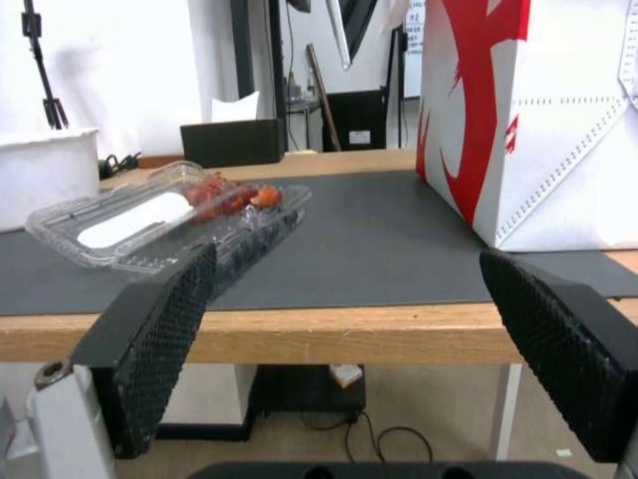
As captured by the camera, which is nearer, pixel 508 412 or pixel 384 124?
pixel 508 412

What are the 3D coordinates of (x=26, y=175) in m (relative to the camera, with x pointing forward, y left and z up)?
(0.485, 0.439, 0.071)

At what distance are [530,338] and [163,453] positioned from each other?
4.405 feet

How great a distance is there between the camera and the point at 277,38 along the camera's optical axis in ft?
4.466

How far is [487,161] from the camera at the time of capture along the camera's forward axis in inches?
12.77

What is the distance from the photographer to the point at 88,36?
0.819 metres

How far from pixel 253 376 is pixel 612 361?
1.360 meters

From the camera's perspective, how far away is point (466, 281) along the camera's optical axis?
1.040 ft

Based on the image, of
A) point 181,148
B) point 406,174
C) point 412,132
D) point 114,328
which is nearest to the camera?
point 114,328

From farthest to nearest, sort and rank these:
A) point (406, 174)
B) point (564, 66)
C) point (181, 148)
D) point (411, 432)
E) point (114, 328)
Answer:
point (411, 432) → point (181, 148) → point (406, 174) → point (564, 66) → point (114, 328)

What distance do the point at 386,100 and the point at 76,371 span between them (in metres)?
2.845

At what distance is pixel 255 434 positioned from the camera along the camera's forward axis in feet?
3.919

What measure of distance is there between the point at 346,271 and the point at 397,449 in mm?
979

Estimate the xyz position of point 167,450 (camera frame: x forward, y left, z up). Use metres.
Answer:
(1.160, 0.545, -0.569)

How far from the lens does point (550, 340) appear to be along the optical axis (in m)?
0.087

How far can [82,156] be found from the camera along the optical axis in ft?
1.693

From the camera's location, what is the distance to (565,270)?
29.5 centimetres

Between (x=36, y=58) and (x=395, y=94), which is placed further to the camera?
(x=395, y=94)

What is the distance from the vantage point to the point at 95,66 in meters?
0.839

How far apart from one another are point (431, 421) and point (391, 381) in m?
0.205

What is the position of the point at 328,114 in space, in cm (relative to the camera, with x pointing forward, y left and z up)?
(273.4, -7.5, 78.3)

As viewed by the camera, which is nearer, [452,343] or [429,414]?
[452,343]

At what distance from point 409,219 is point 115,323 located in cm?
40.9
